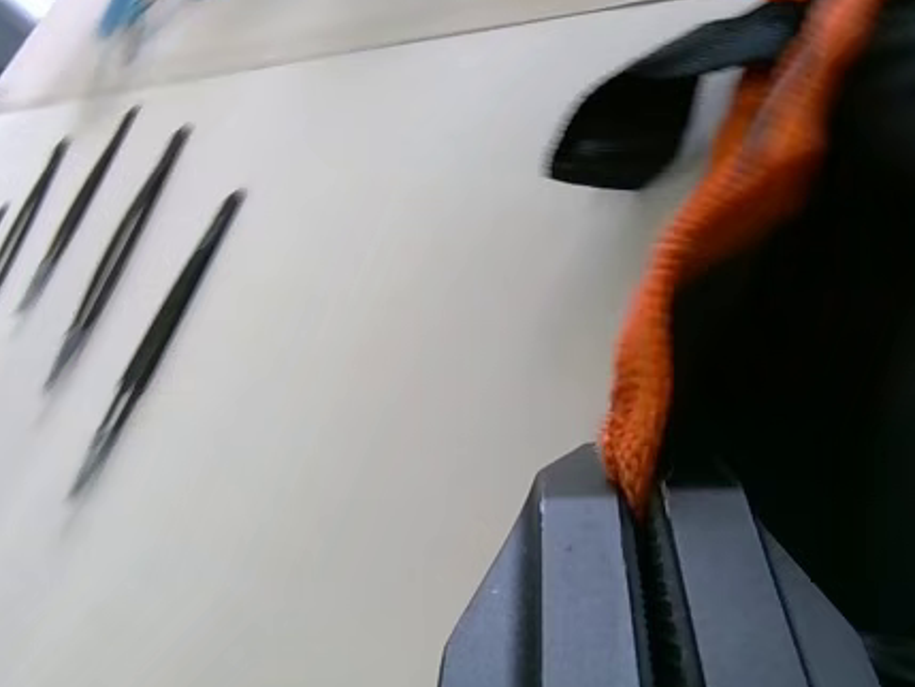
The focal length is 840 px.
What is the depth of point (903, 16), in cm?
14.3
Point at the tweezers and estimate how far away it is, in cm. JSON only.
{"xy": [79, 208], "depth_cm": 38.5}
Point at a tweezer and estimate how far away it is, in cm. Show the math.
Position in the image: (161, 331)
Opposite edges: (74, 495), (234, 193)
Size in pixels = sqrt((234 - 74)^2 + (495 - 193)^2) = 342 px
Actual size ≈ 11.7 cm
Depth = focal length * actual size / size in pixels = 840 * 11.7 / 342 = 28.7 cm
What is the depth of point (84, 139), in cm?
43.8
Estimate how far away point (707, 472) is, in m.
0.081
